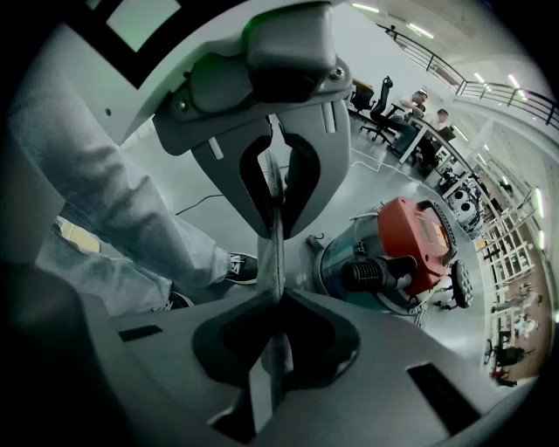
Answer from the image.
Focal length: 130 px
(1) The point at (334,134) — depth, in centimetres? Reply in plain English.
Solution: In camera coordinates, the point at (334,134) has a depth of 7.3 cm.
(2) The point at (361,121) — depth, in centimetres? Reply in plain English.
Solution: In camera coordinates, the point at (361,121) has a depth of 211.6 cm.
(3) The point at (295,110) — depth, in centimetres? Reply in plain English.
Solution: In camera coordinates, the point at (295,110) has a depth of 6.3 cm.
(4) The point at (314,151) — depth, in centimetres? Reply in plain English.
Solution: In camera coordinates, the point at (314,151) has a depth of 8.3 cm.
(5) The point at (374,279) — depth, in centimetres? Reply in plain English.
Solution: In camera coordinates, the point at (374,279) has a depth of 16.3 cm.
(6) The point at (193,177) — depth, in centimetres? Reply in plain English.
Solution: In camera coordinates, the point at (193,177) has a depth of 65.4 cm.
